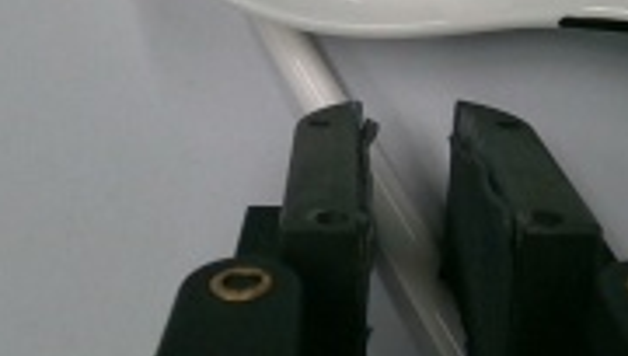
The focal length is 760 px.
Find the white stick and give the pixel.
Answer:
[385,197]

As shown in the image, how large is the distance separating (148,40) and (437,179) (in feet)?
0.191

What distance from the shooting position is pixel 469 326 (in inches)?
3.19

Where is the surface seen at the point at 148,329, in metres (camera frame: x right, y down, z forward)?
(-0.023, 0.020, 0.107)

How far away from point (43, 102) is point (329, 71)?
0.172ft

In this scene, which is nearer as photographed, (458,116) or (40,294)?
(458,116)

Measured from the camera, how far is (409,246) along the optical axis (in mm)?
91

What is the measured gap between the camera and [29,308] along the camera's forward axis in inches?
4.53

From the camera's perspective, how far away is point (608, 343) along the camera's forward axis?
0.205ft

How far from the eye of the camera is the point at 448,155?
0.304 feet

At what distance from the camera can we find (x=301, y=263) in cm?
7.1

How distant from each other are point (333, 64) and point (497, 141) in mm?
27

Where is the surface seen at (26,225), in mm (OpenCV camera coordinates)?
(-44, 7, 119)

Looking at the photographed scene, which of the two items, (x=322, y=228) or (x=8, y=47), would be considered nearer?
(x=322, y=228)

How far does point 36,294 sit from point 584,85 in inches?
3.46

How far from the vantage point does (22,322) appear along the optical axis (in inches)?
4.51

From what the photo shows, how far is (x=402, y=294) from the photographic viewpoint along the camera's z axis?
9.0 centimetres

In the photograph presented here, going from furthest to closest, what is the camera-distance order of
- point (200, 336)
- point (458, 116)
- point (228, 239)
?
point (228, 239)
point (458, 116)
point (200, 336)
